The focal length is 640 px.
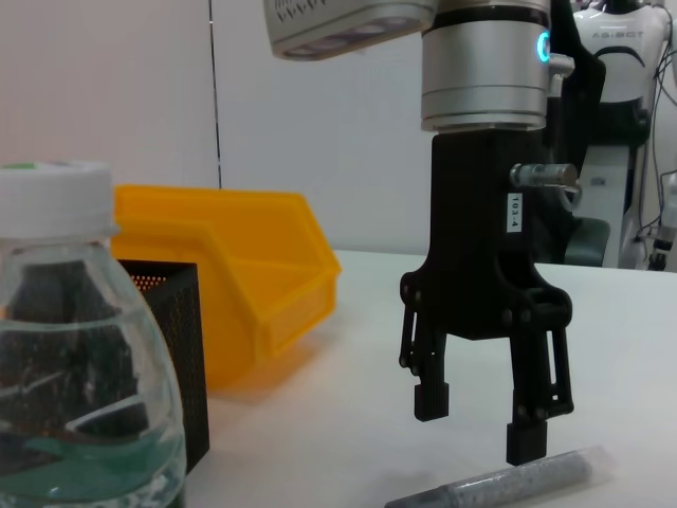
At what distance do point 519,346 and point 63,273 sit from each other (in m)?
0.188

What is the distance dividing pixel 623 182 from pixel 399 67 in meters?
1.717

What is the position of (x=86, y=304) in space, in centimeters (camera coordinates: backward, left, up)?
(-17.0, 6.4, -1.2)

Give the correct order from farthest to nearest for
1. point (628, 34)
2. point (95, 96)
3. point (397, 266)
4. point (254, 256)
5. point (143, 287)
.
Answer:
point (628, 34) > point (397, 266) > point (95, 96) > point (254, 256) > point (143, 287)

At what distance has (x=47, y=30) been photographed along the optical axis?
1.941 ft

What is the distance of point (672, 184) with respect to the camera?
2.011 metres

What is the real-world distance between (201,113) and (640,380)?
1.984 feet

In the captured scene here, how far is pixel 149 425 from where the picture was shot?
0.581 ft

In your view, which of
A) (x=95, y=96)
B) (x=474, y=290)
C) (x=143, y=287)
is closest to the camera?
(x=474, y=290)

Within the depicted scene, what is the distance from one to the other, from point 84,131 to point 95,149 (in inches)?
0.90

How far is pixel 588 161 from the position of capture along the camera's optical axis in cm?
225.4

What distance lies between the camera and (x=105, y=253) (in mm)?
176

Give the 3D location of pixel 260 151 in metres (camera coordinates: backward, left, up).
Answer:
(-0.859, 0.094, 0.140)

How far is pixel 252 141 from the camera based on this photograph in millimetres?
858

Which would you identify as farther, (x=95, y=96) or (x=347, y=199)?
(x=347, y=199)

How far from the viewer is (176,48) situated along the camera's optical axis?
30.42 inches

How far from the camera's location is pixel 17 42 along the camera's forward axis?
22.16 inches

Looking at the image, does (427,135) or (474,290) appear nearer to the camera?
(474,290)

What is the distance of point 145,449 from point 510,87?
193 millimetres

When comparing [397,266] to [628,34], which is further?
[628,34]

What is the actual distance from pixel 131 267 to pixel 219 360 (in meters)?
0.101

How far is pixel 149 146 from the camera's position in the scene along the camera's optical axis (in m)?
0.742

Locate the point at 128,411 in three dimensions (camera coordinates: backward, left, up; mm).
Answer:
(-173, 54, -41)
